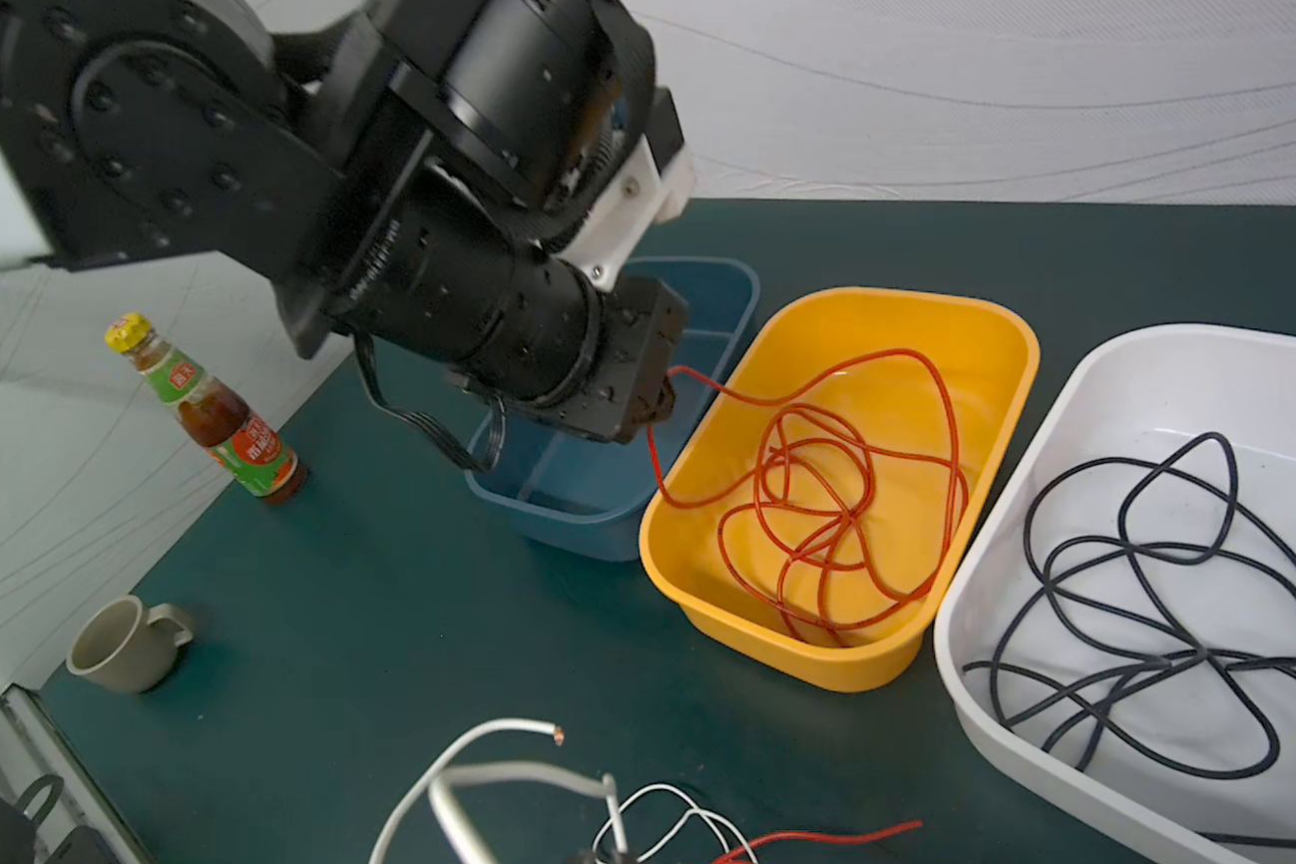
Moving the beige mug the least distance sideways to touch a side border, which border, left or right, would it touch?
Answer:
left
With pixel columns counted from the left edge, is the beige mug's column minus the centre column negative or positive?
Answer:
negative
